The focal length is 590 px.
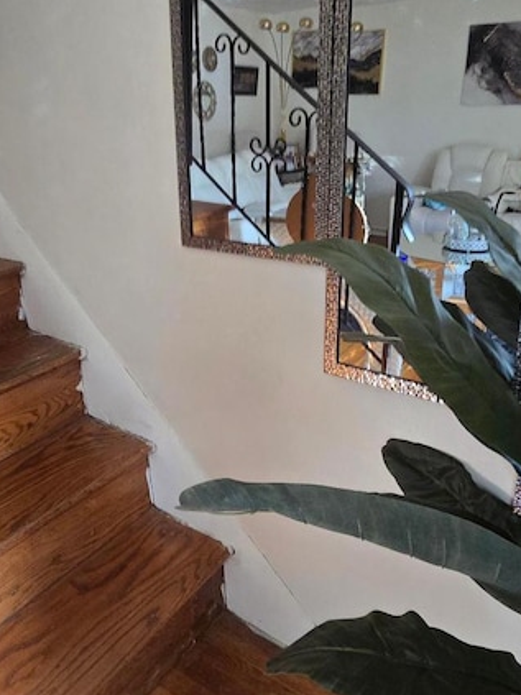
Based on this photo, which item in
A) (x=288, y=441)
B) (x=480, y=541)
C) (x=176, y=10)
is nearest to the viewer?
(x=480, y=541)

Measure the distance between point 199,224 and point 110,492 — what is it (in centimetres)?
70

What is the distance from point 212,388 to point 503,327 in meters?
0.69

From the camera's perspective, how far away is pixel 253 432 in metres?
1.34

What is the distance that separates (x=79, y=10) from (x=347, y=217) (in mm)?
760

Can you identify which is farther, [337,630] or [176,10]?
[176,10]

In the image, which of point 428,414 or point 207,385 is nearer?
point 428,414

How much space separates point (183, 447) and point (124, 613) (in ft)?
1.26

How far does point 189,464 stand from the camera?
1496 mm

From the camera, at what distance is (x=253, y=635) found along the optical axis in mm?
1545

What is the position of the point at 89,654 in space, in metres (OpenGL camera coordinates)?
(-0.36, -0.62, -1.24)

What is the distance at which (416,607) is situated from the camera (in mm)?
1280

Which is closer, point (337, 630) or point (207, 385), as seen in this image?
point (337, 630)

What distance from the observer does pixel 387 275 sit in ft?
2.25

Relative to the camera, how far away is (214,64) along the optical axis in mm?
1062

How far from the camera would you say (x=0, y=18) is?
4.37 feet

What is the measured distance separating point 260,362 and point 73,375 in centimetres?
59

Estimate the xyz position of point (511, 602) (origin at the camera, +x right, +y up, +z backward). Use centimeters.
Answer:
(26, -27, -69)

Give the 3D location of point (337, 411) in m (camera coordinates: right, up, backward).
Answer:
(0.14, -0.12, -1.20)

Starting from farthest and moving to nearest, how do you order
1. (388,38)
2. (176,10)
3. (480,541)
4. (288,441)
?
(288,441)
(176,10)
(388,38)
(480,541)

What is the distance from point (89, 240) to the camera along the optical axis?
143cm

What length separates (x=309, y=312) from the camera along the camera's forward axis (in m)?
1.15

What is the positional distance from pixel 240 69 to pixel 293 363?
1.88ft
